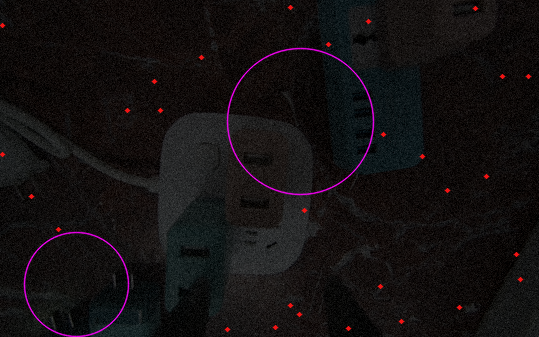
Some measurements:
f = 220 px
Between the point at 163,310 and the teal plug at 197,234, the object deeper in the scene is the point at 163,310.
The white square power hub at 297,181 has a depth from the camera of 0.145 metres.
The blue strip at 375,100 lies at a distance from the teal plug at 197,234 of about 0.125 metres.
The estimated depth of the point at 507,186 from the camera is 0.182 metres.
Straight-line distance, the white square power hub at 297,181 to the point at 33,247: 0.212 metres.
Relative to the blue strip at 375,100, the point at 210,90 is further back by 0.023 metres.
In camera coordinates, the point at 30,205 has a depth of 0.165 metres.
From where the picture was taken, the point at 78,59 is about 0.152 metres away.
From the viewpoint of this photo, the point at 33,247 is 0.170 metres away.
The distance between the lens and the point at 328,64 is 0.150 metres.
